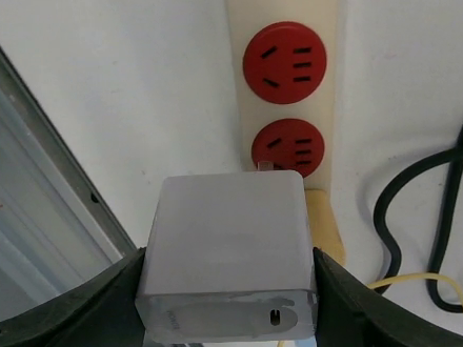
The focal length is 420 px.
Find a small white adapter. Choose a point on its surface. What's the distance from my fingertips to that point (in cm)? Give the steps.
Where the fingertips would meet: at (230, 257), depth ≈ 14.9 cm
Small white adapter: at (228, 273), depth ≈ 12.4 cm
Forward = object depth - fingertip depth = 12.4 - 14.9 = -2.5 cm
Right of the fingertips ≈ 0.1 cm
Down from the fingertips ≈ 0.2 cm
Straight-line distance = sqrt(forward^2 + right^2 + down^2) = sqrt((-2.5)^2 + 0.1^2 + 0.2^2) = 2.5 cm
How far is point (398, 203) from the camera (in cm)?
27.1
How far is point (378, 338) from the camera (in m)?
0.07
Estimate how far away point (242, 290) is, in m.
0.12
